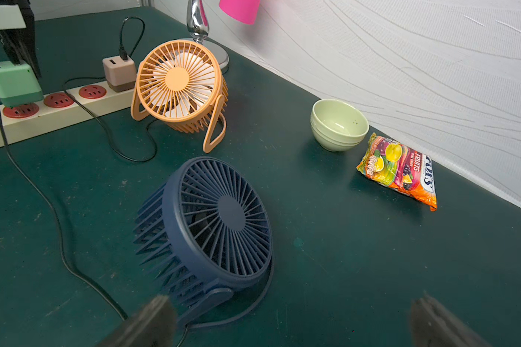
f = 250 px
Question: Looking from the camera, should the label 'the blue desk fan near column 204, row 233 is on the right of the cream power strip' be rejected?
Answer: No.

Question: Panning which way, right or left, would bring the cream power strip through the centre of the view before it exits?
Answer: Left.

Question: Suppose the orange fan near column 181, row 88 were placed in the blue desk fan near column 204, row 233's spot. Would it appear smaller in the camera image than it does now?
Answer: No.

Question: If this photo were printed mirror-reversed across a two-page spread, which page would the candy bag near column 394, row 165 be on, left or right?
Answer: Left.

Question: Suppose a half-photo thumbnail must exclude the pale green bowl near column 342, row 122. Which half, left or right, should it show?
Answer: Left.

